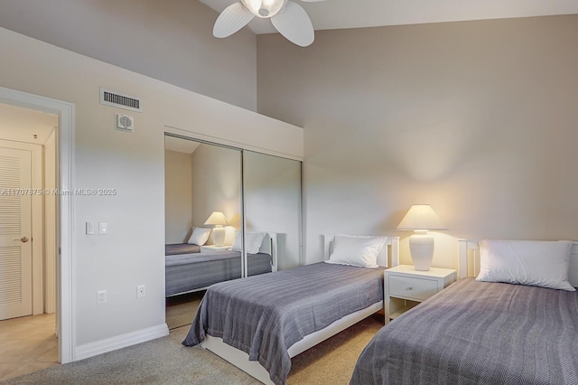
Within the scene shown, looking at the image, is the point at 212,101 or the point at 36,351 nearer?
the point at 36,351

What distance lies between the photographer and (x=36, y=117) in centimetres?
316

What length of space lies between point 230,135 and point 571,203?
3388 millimetres

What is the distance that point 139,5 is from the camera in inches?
148

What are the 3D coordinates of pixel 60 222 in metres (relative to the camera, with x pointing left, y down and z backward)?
(1.77, 0.23, -2.60)

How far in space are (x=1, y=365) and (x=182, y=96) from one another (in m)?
2.69

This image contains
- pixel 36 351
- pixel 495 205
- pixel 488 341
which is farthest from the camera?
pixel 495 205

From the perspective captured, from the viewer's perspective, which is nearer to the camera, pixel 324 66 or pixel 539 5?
pixel 539 5

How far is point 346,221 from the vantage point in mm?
4301

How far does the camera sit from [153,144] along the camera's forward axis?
125 inches

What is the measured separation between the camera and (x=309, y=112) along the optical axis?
15.4 feet

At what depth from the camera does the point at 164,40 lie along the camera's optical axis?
402 cm

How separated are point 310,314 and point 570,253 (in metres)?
2.36

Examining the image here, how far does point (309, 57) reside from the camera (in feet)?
15.3

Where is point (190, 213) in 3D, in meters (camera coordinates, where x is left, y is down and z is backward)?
(1.02, 0.22, -3.46)

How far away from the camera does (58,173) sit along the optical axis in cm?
261

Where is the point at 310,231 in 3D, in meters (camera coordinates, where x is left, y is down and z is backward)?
(-0.29, 0.54, -4.62)

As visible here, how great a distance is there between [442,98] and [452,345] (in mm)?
2856

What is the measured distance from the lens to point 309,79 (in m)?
4.66

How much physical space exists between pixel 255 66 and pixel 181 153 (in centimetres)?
238

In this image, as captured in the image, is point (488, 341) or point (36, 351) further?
point (36, 351)

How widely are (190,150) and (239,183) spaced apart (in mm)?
721

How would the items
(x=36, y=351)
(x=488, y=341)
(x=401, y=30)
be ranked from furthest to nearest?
(x=401, y=30)
(x=36, y=351)
(x=488, y=341)
